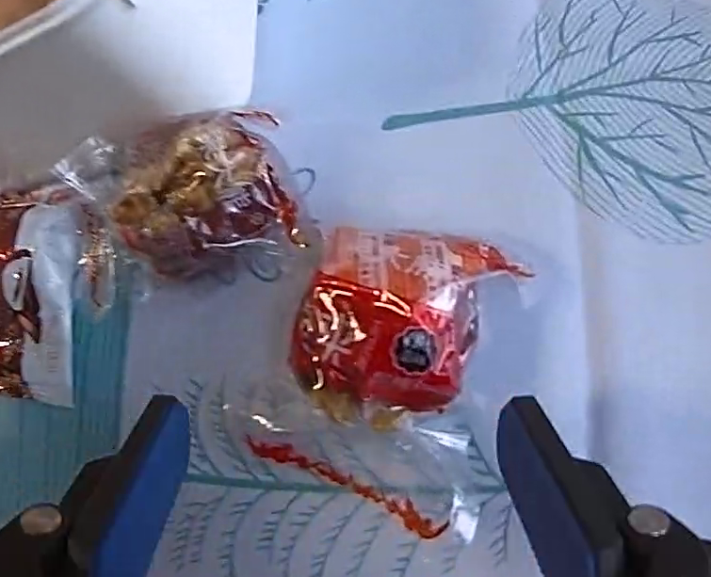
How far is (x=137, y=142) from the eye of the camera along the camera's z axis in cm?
16.6

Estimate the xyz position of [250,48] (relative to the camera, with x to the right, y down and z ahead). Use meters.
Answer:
(-0.037, -0.083, 0.186)

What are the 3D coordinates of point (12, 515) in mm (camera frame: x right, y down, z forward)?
(-130, 89, 181)

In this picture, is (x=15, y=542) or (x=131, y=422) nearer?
(x=15, y=542)

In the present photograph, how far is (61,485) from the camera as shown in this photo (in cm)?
17.7

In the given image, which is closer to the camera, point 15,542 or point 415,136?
point 15,542

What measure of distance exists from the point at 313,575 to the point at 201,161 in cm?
12.0

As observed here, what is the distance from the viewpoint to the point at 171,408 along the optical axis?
11.0 centimetres

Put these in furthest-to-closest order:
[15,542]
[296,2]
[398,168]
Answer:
[296,2]
[398,168]
[15,542]

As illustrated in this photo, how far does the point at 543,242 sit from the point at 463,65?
64mm

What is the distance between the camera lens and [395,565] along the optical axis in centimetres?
14.0

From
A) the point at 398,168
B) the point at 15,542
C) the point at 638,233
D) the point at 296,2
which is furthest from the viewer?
the point at 296,2

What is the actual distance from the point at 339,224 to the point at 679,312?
100 millimetres

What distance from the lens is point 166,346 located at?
178 millimetres

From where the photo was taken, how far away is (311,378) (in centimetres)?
13.1

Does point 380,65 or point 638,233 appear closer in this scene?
point 638,233

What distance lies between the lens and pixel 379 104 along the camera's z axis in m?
0.18

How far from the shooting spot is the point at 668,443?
126 millimetres

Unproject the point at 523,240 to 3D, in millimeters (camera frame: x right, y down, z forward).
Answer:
(45, -13, 152)

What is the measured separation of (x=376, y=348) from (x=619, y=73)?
112 mm

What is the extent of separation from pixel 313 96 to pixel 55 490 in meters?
0.17

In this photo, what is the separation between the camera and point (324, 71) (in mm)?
186

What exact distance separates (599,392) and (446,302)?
0.161 ft
